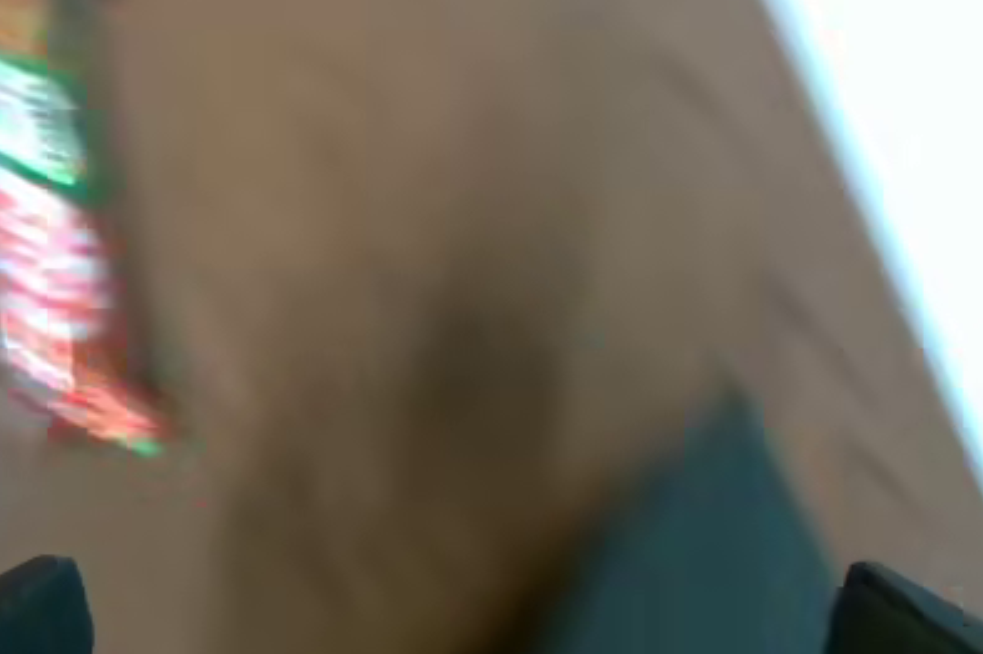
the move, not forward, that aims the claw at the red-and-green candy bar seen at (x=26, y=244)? Needs 4.2 inches left and 0.0 inches up to point at the red-and-green candy bar seen at (x=26, y=244).
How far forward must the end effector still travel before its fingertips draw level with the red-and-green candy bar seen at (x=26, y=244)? Around 4.6 inches to go.
